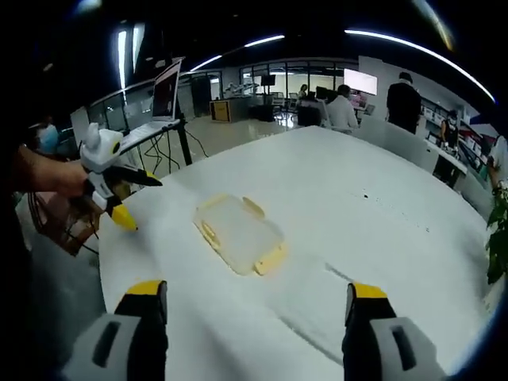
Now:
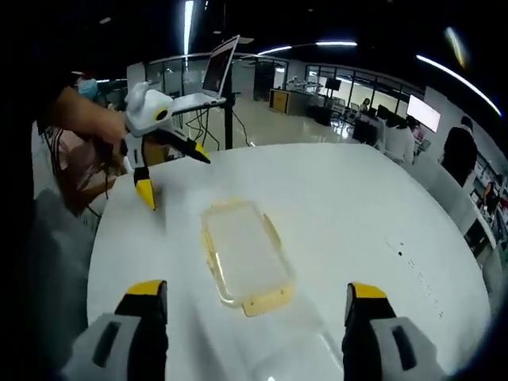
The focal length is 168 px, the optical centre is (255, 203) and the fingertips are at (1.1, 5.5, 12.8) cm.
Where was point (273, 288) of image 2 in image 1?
[272, 248]
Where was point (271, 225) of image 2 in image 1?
[252, 203]
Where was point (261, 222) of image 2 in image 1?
[243, 205]
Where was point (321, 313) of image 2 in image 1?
[317, 253]
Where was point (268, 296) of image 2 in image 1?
[271, 254]
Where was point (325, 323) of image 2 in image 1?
[323, 257]
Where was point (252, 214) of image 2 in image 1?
[233, 201]
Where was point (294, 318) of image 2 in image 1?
[297, 264]
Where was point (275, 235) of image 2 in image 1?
[257, 209]
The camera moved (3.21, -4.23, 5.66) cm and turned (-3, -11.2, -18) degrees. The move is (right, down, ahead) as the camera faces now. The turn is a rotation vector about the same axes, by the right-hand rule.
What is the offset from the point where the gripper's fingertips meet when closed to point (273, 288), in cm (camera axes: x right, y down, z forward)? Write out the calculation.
In image 1: (272, 248)
Lens distortion: too large to triangulate
Estimated depth ~ 20.3 cm
Right of the camera ~ 2.5 cm
Down from the camera ~ 11.4 cm
From the fingertips = (right, down, depth) - fingertips = (2.5, 11.4, 20.3) - (1.1, 5.5, 12.8) = (1.4, 5.9, 7.5) cm
Between the fingers? no
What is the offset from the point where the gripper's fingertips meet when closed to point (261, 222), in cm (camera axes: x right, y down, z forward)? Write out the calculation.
In image 1: (243, 205)
Lens distortion: small
With the camera's turn undone = (243, 205) rotated by (3, 11.2, 18) degrees = (277, 198)
Disparity in y = 198 - 222 = -24 px
Pixels from centre = 198 - 203 = -5 px
Depth = (focal length * move down - pixels from centre * move ahead) / disparity = (168 * (-4.23) - (-5) * 5.66) / (-24) = (-710.64 - (-28.3)) / (-24) = -682.34 / (-24) = 28.4 cm
Right of the camera = (x - centre x) * depth / focal length = (261 - 255) * 28.4 / 168 = 1.0 cm
Down from the camera = (y - centre y) * depth / focal length = (222 - 203) * 28.4 / 168 = 3.2 cm
From the fingertips = (right, down, depth) - fingertips = (1.0, 3.2, 28.4) - (1.1, 5.5, 12.8) = (-0.1, -2.3, 15.6) cm
Between the fingers? no
